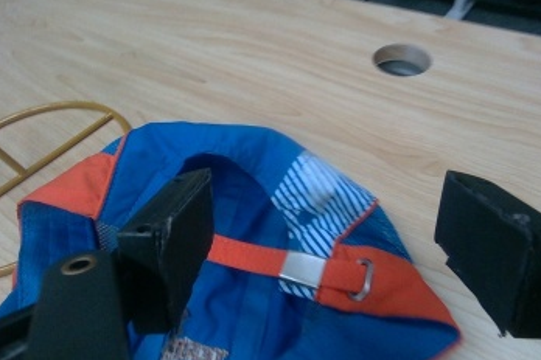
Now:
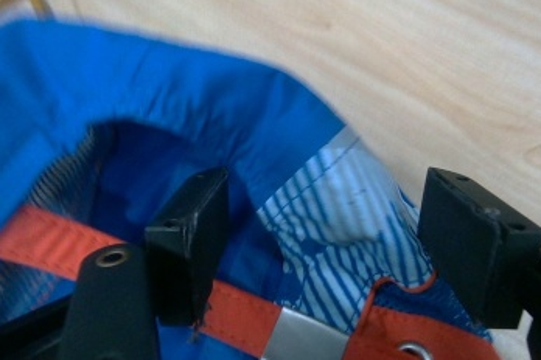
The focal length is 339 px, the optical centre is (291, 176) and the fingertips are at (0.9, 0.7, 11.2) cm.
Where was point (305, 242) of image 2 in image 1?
[299, 214]
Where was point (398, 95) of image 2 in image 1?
[344, 147]
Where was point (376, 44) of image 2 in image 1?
[329, 120]
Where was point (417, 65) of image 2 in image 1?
[354, 129]
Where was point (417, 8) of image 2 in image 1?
[351, 98]
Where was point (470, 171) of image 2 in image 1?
[390, 182]
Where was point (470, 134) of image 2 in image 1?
[388, 162]
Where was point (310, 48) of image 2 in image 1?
[290, 127]
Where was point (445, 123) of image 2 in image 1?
[373, 158]
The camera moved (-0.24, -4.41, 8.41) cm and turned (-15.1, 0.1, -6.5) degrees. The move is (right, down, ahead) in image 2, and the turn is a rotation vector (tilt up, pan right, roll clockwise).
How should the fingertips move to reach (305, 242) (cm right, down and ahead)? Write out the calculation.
Match in image 1: (299, 214)
Lens distortion: small
With the camera's turn undone = (299, 214) rotated by (15.1, -0.1, 6.5) degrees = (299, 125)
Shift in y = 125 - 242 = -117 px
Pixels from centre = 125 - 176 = -51 px
Depth = (focal length × move down - pixels from centre × move ahead) / shift = (339 × (-4.41) - (-51) × 8.41) / (-117) = (-1494.99 - (-428.91)) / (-117) = -1066.08 / (-117) = 9.1 cm
Right of the camera = (x - centre x) × depth / focal length = (305 - 291) × 9.1 / 339 = 0.4 cm
Down from the camera = (y - centre y) × depth / focal length = (242 - 176) × 9.1 / 339 = 1.8 cm
Offset = (right, down, depth) - fingertips = (0.4, 1.8, 9.1) - (0.9, 0.7, 11.2) = (-0.5, 1.1, -2.1) cm
Between the fingers? yes
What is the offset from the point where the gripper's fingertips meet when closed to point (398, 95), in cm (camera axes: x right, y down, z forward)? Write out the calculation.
Match in image 1: (344, 147)
Lens distortion: small
With the camera's turn undone = (344, 147) rotated by (15.1, -0.1, 6.5) degrees = (355, 60)
Shift in x = 355 - 398 = -43 px
Pixels from centre = 355 - 291 = 64 px
Depth = (focal length × move right - pixels from centre × move ahead) / shift = (339 × (-0.24) - 64 × 8.41) / (-43) = (-81.36 - 538.24) / (-43) = -619.6 / (-43) = 14.4 cm
Right of the camera = (x - centre x) × depth / focal length = (398 - 291) × 14.4 / 339 = 4.5 cm
Down from the camera = (y - centre y) × depth / focal length = (95 - 176) × 14.4 / 339 = -3.4 cm
Offset = (right, down, depth) - fingertips = (4.5, -3.4, 14.4) - (0.9, 0.7, 11.2) = (3.6, -4.1, 3.2) cm
Between the fingers? no
